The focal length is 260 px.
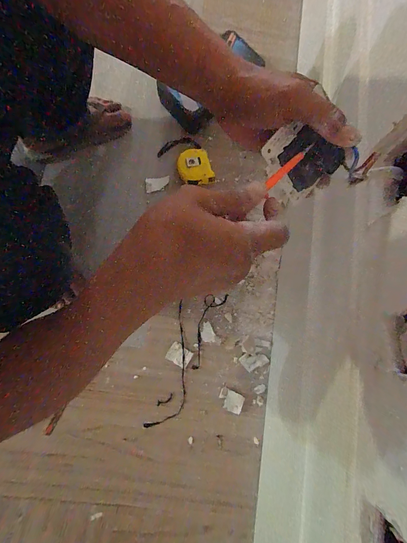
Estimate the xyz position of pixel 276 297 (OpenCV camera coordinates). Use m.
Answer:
(0.163, 0.057, 0.578)

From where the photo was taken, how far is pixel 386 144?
277mm

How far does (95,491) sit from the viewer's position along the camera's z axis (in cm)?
52.6

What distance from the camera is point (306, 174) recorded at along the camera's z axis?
0.255 m

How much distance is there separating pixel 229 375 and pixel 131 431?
0.224m

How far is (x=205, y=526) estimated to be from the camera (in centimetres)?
51.9

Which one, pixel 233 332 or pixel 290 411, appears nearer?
pixel 290 411

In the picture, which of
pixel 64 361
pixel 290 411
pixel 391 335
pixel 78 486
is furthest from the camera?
pixel 78 486

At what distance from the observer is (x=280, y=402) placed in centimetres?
46.8

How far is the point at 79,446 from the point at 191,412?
0.227 metres

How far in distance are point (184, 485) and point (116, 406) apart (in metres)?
0.197

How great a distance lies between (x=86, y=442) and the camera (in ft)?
1.773

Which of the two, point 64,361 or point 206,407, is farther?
point 206,407

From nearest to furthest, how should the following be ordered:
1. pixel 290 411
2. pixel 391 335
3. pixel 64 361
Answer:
pixel 391 335, pixel 64 361, pixel 290 411

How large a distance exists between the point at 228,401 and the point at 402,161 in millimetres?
498

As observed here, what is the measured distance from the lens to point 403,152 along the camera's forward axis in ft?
0.854

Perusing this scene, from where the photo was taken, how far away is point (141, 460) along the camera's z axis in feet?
1.825

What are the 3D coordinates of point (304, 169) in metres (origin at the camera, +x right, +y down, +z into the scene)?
(0.100, -0.101, 0.249)

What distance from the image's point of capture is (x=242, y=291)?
58.9cm

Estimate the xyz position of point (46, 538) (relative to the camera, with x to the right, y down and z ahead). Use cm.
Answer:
(-26.7, 45.5, 48.0)

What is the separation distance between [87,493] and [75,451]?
0.253 ft

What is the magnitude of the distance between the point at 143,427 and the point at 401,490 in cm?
45.3

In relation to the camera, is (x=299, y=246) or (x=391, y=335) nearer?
(x=391, y=335)
